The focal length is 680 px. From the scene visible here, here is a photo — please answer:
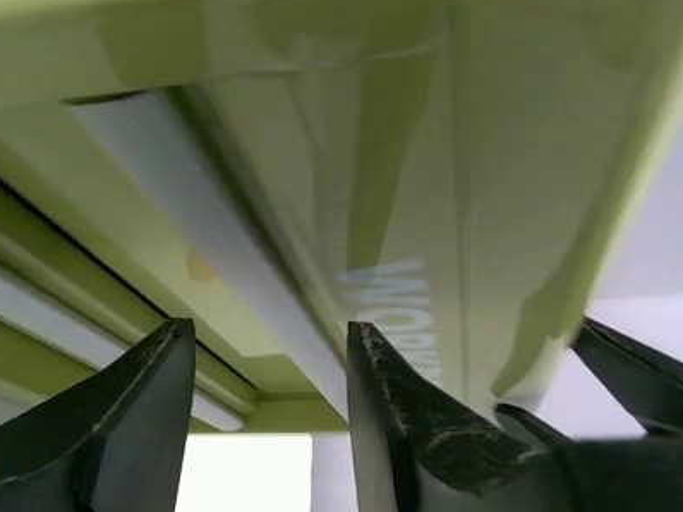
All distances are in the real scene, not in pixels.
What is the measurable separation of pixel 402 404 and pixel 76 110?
59mm

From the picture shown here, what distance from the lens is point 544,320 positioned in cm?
16.0

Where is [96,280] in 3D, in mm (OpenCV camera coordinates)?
(-65, 7, 176)

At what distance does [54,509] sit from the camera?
62 millimetres

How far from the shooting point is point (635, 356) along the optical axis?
0.242 meters

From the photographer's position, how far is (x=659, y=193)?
66.4 centimetres

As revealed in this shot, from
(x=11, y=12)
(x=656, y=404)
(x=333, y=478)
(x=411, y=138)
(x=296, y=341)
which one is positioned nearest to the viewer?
(x=11, y=12)

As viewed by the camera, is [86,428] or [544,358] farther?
[544,358]

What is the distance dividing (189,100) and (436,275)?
0.225 ft

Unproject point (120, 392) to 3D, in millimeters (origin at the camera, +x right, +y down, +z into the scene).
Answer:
(-32, 20, 96)

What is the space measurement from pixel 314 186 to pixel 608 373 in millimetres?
191

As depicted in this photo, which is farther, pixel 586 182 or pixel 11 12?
pixel 586 182

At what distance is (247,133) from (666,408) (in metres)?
0.221

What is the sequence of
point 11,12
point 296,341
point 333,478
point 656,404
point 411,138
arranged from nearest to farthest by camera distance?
point 11,12 → point 411,138 → point 296,341 → point 656,404 → point 333,478

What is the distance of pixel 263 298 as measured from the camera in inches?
5.84

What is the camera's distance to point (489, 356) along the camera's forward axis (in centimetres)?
18.8

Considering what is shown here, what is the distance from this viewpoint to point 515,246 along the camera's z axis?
123 millimetres

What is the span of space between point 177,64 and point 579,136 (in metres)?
0.053

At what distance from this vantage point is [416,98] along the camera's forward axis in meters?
0.085

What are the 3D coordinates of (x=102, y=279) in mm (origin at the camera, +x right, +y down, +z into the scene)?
(-65, 6, 179)

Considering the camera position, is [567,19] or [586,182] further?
[586,182]

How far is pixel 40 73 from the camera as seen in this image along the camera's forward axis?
0.260 feet

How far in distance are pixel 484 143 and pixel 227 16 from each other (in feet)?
0.132
